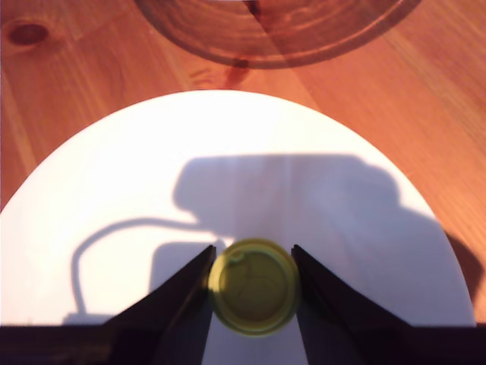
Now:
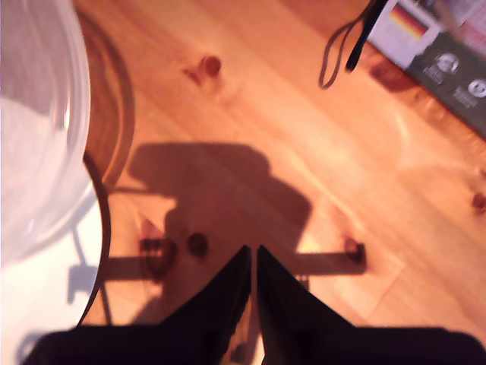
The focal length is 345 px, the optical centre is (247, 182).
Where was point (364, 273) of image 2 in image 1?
out of view
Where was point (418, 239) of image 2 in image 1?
out of view
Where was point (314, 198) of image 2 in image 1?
out of view
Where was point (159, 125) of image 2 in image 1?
out of view
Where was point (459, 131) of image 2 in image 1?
out of view
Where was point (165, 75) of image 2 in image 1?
out of view
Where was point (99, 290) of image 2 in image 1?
out of view
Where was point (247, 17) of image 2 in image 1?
out of view
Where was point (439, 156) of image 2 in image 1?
out of view
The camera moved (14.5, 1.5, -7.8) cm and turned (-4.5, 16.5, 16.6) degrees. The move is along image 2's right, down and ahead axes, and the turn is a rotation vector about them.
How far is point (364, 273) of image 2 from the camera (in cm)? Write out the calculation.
Same point in image 1: out of view, so can't triangulate
Depth ≈ 23.9 cm
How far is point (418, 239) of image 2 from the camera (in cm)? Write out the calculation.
Same point in image 1: out of view, so can't triangulate
Depth ≈ 24.6 cm
